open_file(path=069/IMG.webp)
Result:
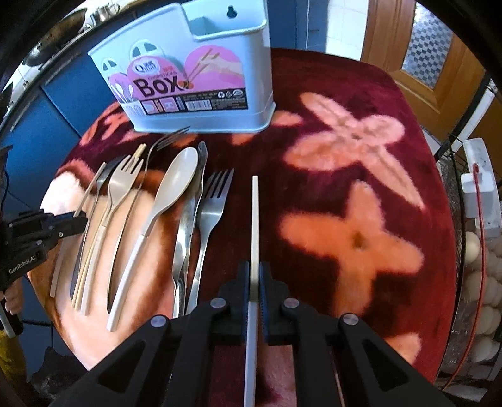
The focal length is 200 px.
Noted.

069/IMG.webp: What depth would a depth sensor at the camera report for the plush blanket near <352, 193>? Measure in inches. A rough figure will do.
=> roughly 5 inches
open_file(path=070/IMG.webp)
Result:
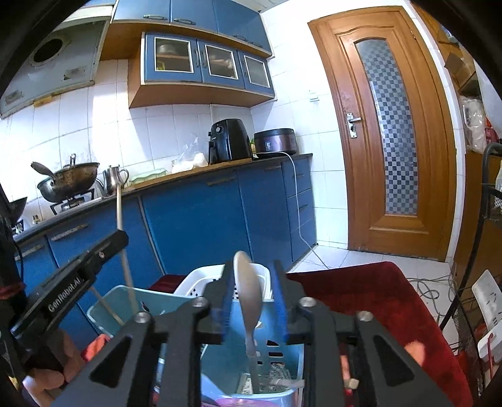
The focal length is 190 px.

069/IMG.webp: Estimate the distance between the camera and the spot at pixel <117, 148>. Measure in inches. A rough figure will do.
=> roughly 8 inches
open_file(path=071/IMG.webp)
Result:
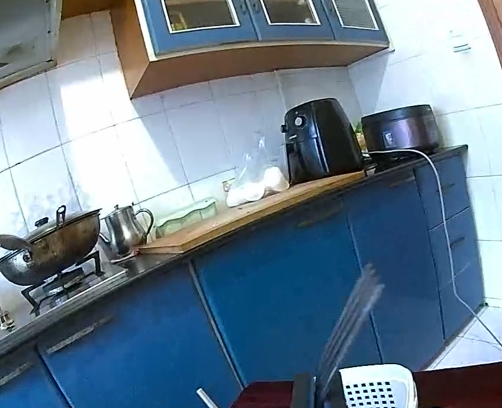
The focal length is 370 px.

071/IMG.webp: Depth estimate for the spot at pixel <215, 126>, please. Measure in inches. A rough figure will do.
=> roughly 55 inches
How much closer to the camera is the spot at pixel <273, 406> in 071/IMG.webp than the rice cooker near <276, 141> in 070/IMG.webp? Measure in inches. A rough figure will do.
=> 30 inches
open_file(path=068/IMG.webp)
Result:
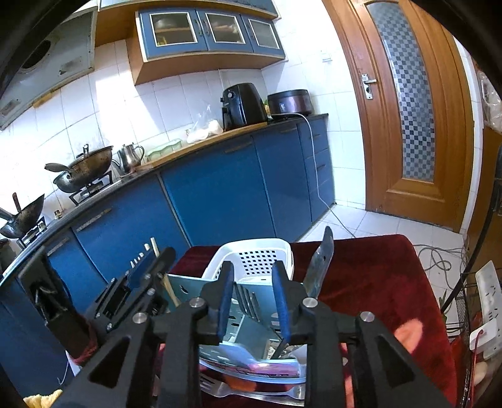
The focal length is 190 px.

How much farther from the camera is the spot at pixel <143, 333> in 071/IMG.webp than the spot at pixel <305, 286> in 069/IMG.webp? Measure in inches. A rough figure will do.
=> 24 inches
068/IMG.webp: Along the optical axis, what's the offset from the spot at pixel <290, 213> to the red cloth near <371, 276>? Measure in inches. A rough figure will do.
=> roughly -35 inches
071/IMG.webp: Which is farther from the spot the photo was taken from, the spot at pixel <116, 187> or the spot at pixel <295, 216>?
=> the spot at pixel <116, 187>
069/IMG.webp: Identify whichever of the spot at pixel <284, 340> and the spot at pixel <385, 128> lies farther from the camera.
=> the spot at pixel <385, 128>
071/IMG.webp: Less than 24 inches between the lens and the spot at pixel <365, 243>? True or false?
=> false
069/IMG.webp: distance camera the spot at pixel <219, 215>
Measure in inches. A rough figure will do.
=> roughly 5 inches
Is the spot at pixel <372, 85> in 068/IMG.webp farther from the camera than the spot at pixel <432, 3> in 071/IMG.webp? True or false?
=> false
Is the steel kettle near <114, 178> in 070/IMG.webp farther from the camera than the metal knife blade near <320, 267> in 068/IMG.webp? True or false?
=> true
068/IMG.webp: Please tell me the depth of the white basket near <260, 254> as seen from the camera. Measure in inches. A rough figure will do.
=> roughly 13 inches
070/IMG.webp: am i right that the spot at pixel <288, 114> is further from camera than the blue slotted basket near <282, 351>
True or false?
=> true
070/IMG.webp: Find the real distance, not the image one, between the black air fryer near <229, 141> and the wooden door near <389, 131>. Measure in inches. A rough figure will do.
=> roughly 41 inches
